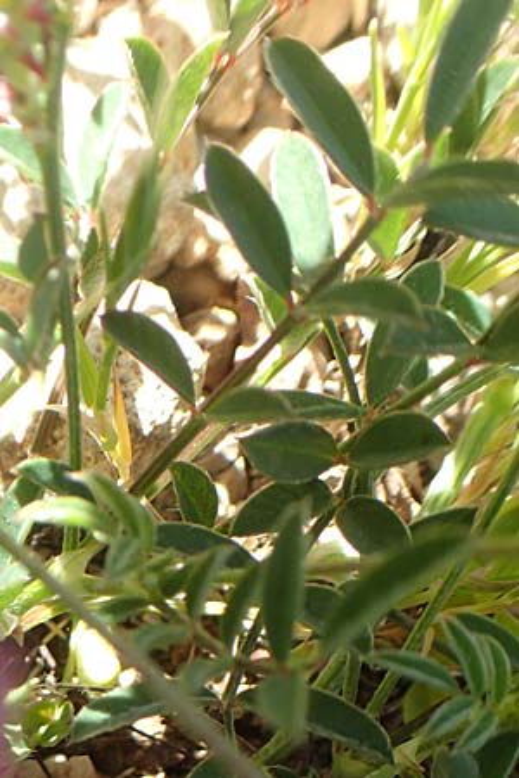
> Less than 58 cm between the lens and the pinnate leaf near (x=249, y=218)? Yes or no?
yes
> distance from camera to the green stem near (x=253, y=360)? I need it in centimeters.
Somewhere near 25 cm.
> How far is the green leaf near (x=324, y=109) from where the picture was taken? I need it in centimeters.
Estimated at 24 cm.
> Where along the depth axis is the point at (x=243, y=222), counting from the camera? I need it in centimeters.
The camera is 24 cm from the point at (x=243, y=222).
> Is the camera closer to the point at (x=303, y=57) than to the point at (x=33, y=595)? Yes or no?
yes
